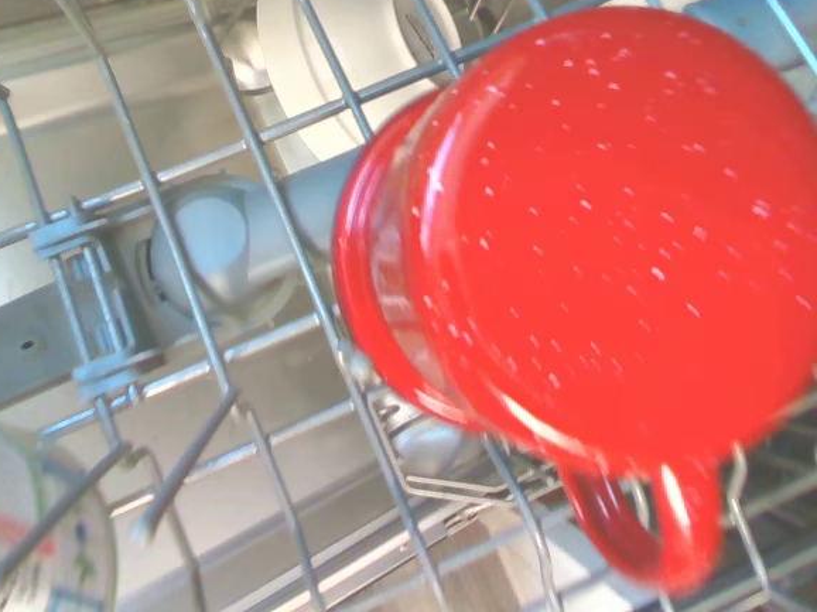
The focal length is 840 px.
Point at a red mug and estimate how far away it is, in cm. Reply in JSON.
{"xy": [577, 273], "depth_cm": 14.0}
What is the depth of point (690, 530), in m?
0.149
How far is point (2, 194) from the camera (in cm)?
53.7
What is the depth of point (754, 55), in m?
0.148
